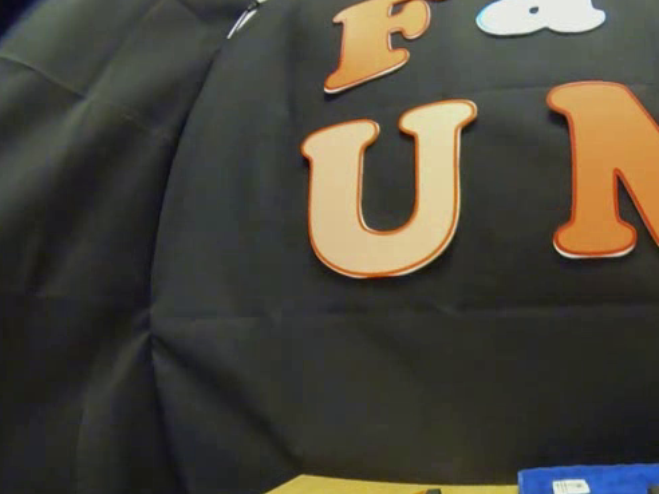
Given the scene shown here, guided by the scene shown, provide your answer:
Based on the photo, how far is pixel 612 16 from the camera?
0.536 metres

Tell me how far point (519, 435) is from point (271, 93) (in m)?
0.852

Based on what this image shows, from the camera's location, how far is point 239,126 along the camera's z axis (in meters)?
0.857

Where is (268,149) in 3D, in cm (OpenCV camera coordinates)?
(-13.3, -20.9, 81.5)

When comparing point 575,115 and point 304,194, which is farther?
point 304,194

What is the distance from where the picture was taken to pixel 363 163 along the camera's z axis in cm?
70.3

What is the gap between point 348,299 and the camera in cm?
66.6

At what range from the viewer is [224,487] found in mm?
736

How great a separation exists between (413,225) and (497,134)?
7.89 inches

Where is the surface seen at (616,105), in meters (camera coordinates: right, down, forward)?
(0.391, -0.264, 0.506)

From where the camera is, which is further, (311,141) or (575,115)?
(311,141)

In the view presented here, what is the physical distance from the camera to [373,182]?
0.687 meters

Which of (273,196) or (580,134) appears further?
(273,196)

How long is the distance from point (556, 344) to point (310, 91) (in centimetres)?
68.9

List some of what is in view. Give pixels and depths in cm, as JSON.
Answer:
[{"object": "blue cloth", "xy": [618, 490], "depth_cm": 36.1}]

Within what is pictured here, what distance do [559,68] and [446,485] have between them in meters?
0.788

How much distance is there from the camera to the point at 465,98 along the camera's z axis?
632 mm

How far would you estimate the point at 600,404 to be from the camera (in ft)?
1.498
